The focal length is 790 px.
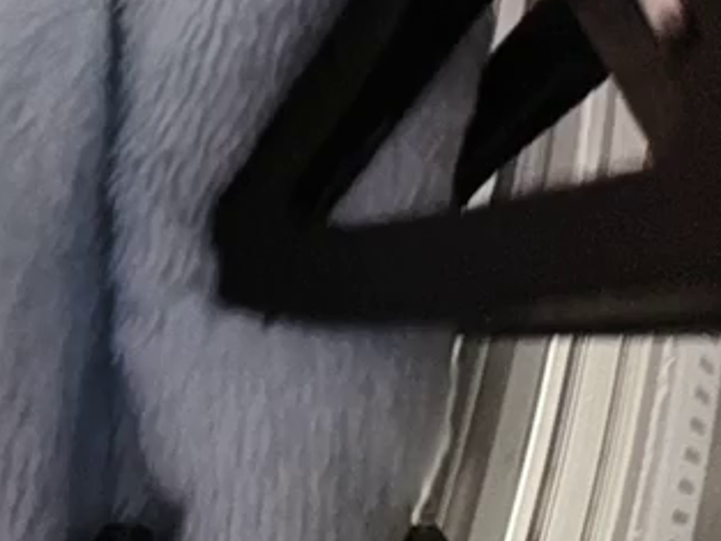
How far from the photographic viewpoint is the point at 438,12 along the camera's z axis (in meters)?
0.08

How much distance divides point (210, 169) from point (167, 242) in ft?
0.03

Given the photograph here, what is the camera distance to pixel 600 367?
209mm

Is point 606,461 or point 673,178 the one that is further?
point 606,461

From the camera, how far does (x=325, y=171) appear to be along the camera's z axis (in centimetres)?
8.9

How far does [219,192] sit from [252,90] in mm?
13

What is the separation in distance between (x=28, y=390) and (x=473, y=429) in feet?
0.41

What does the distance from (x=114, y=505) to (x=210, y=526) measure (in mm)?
18

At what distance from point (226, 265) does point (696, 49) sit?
2.33 inches

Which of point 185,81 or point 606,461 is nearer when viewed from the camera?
point 185,81

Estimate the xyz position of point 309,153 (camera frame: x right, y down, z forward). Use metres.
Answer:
(-0.006, -0.013, 0.087)

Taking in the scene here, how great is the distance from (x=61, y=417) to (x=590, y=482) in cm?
15.7

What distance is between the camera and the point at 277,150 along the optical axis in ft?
0.30

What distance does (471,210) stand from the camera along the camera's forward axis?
0.07m

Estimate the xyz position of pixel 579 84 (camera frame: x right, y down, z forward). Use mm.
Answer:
(31, -26, 106)

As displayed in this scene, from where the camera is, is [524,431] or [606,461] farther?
[606,461]

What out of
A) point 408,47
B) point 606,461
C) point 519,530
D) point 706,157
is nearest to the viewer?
point 706,157

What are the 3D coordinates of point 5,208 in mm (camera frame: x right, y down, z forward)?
(-43, -7, 88)

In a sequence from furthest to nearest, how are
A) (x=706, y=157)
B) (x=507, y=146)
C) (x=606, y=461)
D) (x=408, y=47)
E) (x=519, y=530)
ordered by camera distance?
(x=606, y=461) > (x=519, y=530) > (x=507, y=146) > (x=408, y=47) > (x=706, y=157)

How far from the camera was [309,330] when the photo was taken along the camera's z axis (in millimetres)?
89

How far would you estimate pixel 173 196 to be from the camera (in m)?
0.09

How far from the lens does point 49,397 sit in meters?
0.09

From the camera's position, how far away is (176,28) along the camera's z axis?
0.281 ft
